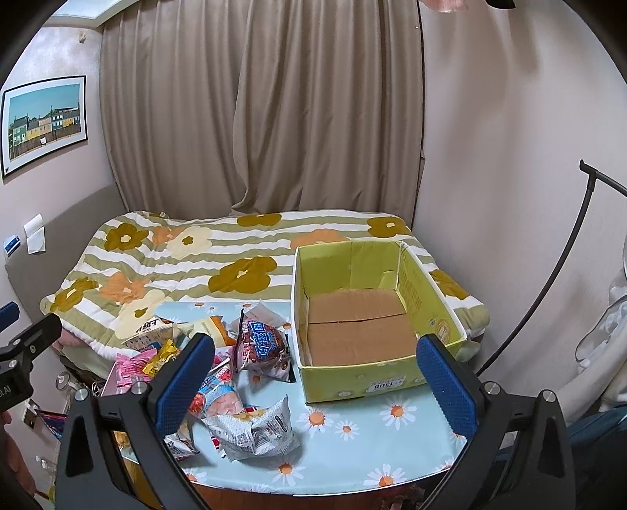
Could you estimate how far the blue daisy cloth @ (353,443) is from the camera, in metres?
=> It's roughly 0.295 m from the lens.
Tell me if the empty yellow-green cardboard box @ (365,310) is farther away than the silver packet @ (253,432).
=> yep
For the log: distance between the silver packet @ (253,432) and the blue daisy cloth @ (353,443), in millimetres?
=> Best guess: 163 mm.
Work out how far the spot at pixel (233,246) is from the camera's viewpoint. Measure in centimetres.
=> Maybe 117.2 cm.
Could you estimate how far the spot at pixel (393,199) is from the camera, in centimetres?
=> Approximately 151.2 cm.
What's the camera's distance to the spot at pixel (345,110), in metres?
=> I'd estimate 1.194 m.
